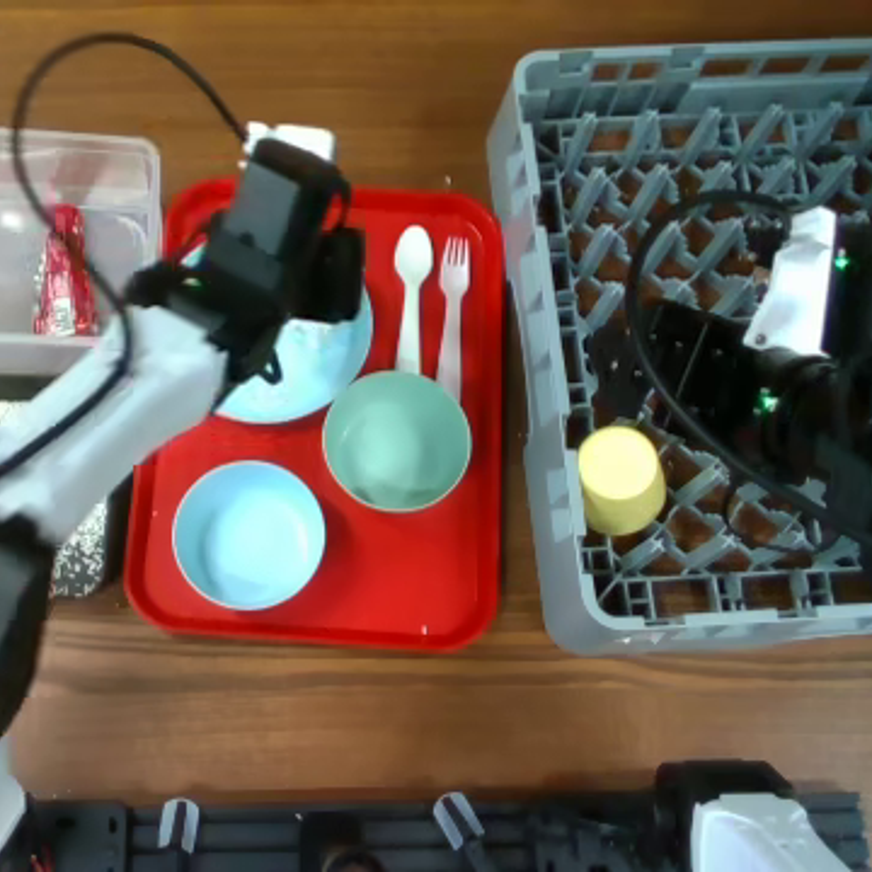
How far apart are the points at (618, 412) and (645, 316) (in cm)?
5.4
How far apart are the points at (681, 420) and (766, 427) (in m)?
0.046
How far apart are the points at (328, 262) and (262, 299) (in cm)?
12.6
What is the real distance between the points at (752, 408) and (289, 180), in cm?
27.4
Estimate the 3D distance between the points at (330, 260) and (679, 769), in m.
0.405
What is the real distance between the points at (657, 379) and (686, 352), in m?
0.021
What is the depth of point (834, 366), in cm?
55.2
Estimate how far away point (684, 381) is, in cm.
58.3
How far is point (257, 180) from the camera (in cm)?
62.5
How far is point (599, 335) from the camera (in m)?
0.665
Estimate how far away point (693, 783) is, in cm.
69.1
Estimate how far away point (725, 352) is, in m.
0.586
